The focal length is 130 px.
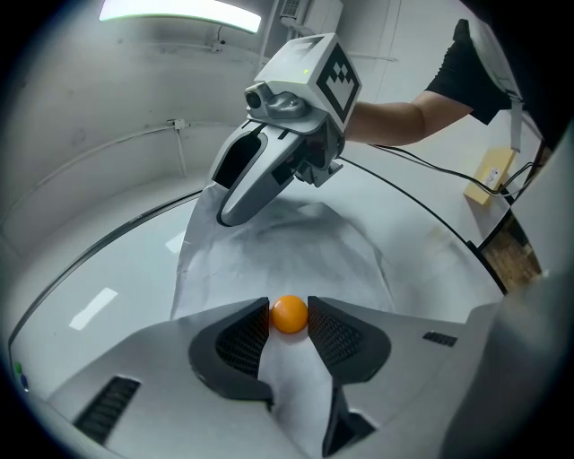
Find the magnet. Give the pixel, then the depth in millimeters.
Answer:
(289, 314), 105 millimeters

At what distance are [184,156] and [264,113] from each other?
157.8cm

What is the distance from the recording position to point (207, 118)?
3.407 ft

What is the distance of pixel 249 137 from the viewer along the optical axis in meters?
0.12

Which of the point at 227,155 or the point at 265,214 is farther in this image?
the point at 265,214

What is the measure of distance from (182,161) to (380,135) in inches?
60.30

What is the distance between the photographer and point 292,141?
9.6 cm

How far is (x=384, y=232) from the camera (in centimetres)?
19.8

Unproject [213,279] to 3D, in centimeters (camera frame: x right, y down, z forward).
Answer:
(-6.9, 4.6, 11.1)

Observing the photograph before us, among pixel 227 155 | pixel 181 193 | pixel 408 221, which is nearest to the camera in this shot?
pixel 227 155

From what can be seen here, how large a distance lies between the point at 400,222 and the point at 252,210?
28.4 cm

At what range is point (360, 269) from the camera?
0.460ft

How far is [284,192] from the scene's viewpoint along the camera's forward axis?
224 mm

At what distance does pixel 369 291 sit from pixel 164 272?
0.691ft

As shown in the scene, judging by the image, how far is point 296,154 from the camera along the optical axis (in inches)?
4.42

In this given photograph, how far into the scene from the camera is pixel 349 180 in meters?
0.32

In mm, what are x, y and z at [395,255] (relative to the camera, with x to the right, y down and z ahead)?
(159, 37, 167)

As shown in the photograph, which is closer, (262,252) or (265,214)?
(262,252)

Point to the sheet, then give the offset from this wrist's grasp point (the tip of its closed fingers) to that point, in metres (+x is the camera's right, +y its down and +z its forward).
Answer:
(296, 242), offset (0.002, -0.039, 0.043)
